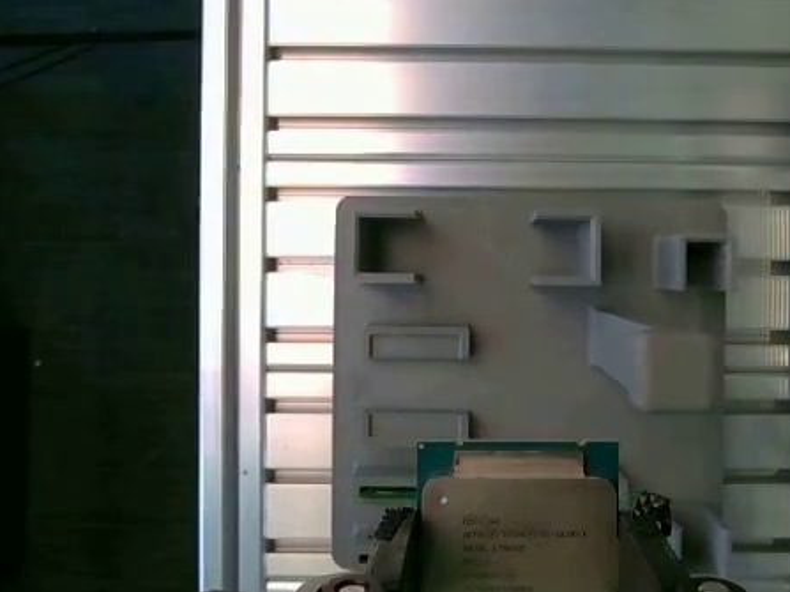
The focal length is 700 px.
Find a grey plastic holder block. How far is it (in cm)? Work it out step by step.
Position in the image: (389, 341)
Edge pixels: (366, 343), (469, 343)
Size in pixels = 469 - 366 = 103 px
Actual size ≈ 5.5 cm
Distance = focal length * actual size / size in pixels = 700 * 5.5 / 103 = 37.4 cm
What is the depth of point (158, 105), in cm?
120.7
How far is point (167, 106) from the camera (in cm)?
120.7
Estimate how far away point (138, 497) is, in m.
1.199
